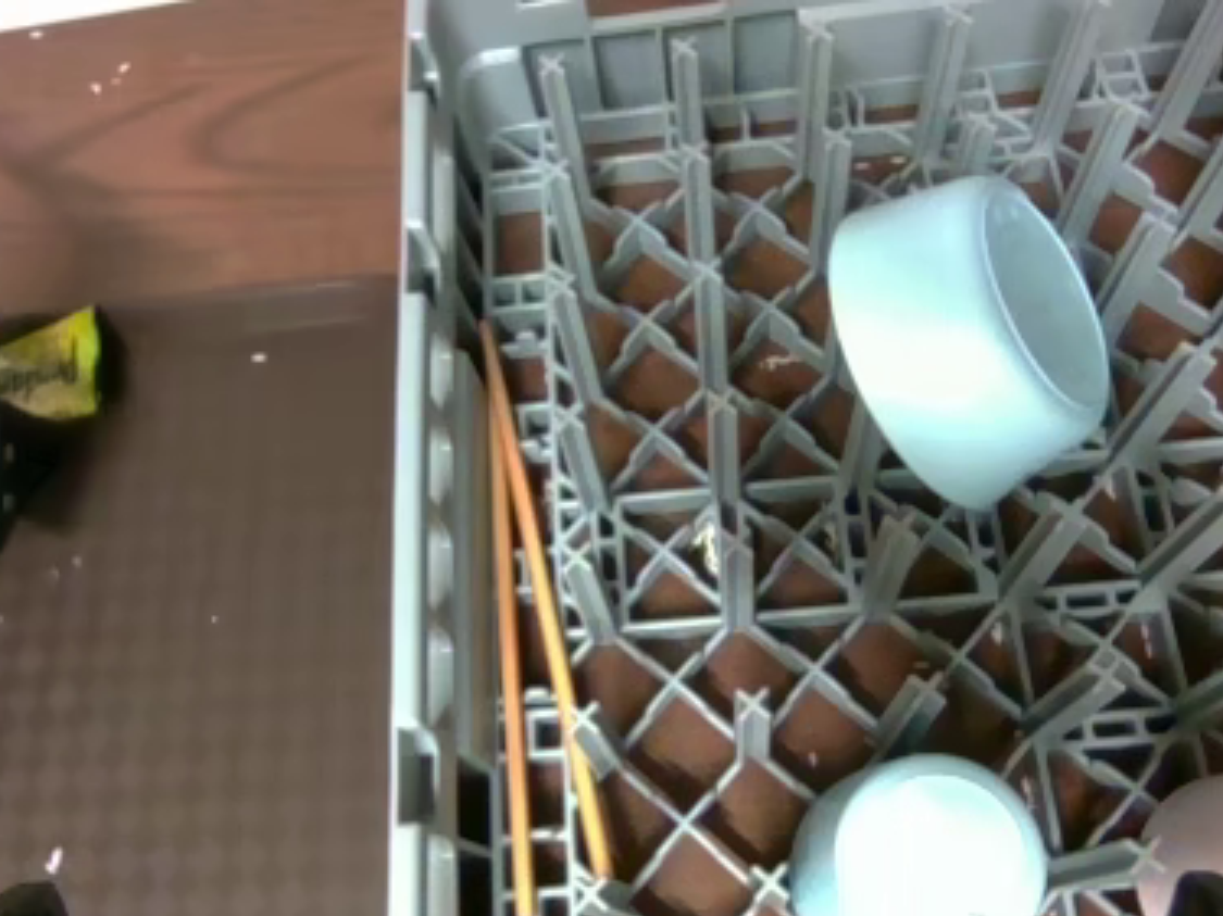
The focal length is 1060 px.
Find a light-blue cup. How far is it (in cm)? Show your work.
Pixel: (966, 321)
Edges: (914, 193), (1026, 475)
Span in the image = √((1026 − 914)² + (475 − 193)²) = 303 px
Actual span ≈ 10.2 cm
Distance from the camera = focal length × actual span ÷ span in the image = 1060 × 10.2 ÷ 303 = 35.7 cm
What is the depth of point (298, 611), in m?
0.448
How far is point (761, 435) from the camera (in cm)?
44.1
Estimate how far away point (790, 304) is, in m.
0.460
